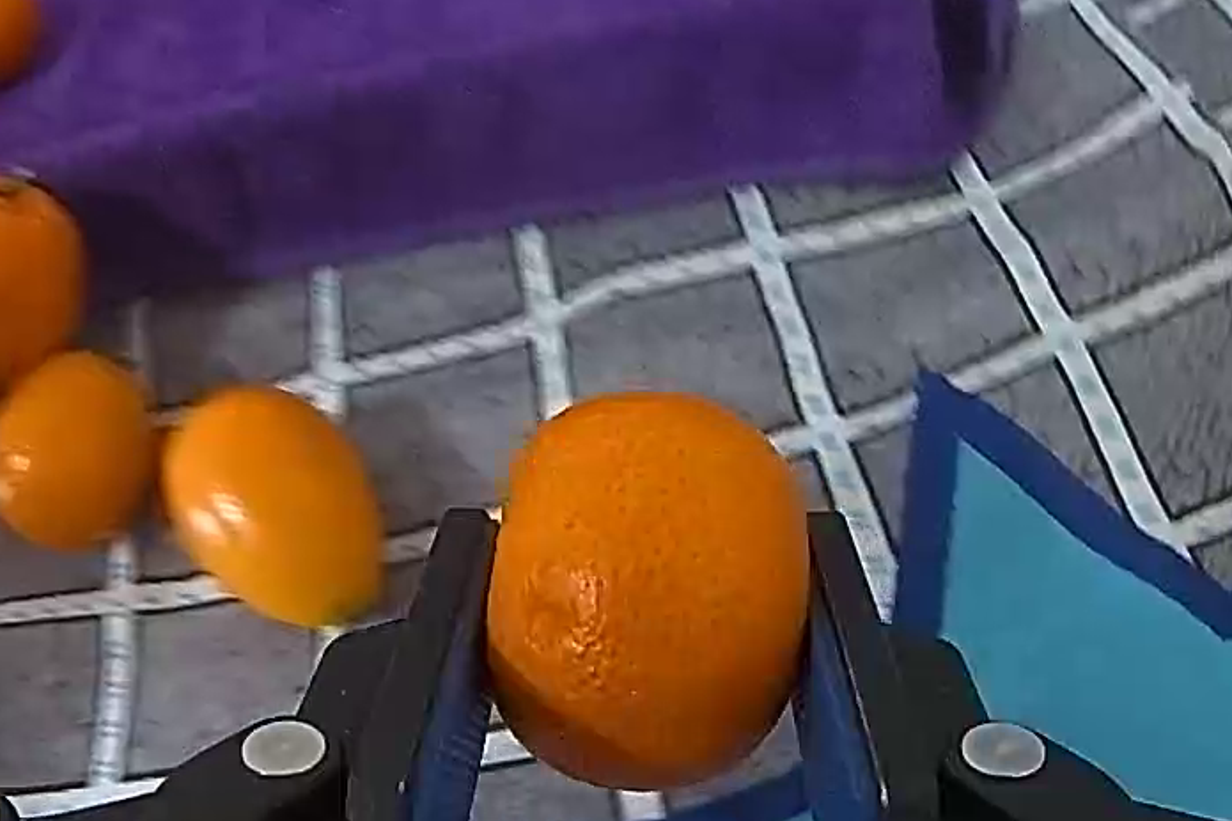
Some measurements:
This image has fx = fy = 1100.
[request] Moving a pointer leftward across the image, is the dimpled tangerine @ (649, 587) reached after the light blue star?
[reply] yes
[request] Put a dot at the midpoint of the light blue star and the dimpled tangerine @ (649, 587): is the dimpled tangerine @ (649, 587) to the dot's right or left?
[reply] left
